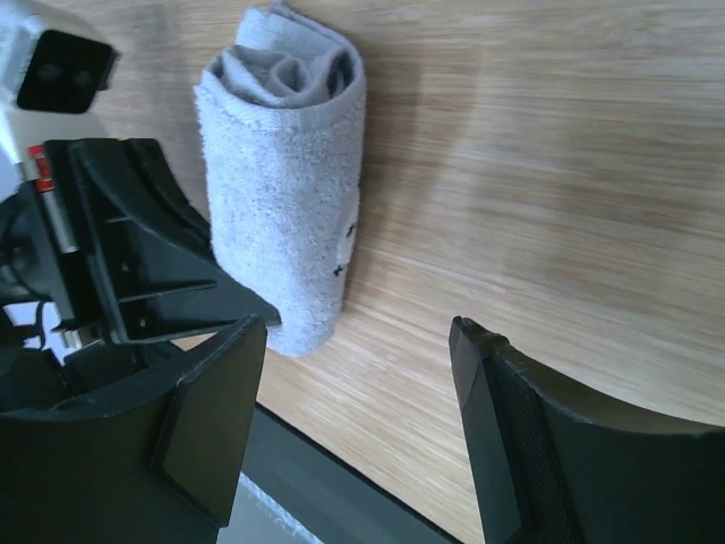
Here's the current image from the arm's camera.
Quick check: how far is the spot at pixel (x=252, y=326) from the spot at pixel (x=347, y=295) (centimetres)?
10.5
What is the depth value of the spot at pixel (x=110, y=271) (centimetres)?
21.2
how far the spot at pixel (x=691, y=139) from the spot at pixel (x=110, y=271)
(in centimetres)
23.2
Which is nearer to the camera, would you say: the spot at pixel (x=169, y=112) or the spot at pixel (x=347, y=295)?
spot at pixel (x=347, y=295)
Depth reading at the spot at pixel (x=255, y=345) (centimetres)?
13.7
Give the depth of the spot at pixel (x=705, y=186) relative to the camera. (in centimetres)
11.9
